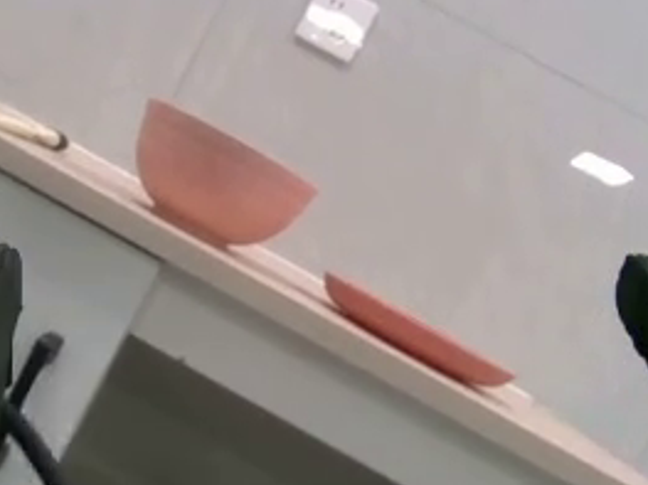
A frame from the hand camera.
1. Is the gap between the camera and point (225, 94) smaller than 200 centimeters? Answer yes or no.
Yes
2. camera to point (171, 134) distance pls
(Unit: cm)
About 58.0 centimeters
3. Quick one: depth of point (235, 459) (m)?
About 1.044 meters
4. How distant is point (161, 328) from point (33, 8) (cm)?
About 77.9 centimeters
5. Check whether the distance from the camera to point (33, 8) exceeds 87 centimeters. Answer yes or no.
Yes
